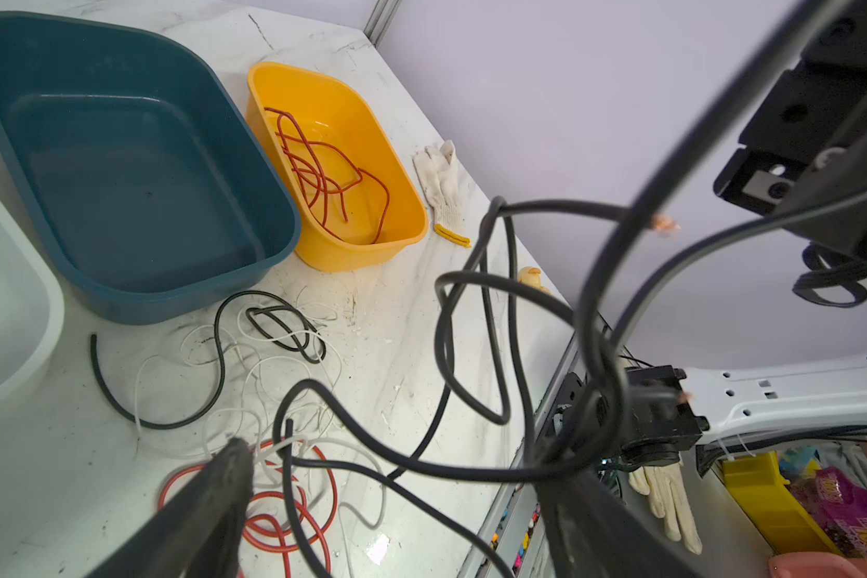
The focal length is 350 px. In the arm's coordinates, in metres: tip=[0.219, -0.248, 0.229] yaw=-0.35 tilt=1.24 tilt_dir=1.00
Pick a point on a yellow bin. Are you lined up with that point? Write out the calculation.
Yellow bin: pixel (395, 246)
Going straight down, the gripper lands at: (221, 535)
Error right in the image ≈ 0.086 m
Error up in the image ≈ 0.225 m
Image right, in the arm's axes = (cos(yaw), sin(yaw)) = (cos(-0.35), sin(-0.35)) = (0.939, -0.343)
Image up, in the arm's axes = (-sin(yaw), cos(yaw)) = (0.343, 0.939)
Move = error right * image right + error up * image up = 0.086 * (0.939, -0.343) + 0.225 * (0.343, 0.939) = (0.158, 0.182) m
New position = tip + move = (0.219, -0.248) + (0.158, 0.182) = (0.377, -0.066) m
Length of the move = sqrt(0.158^2 + 0.182^2) = 0.241 m
Lined up (within 0.02 m)? 0.241 >= 0.02, so no
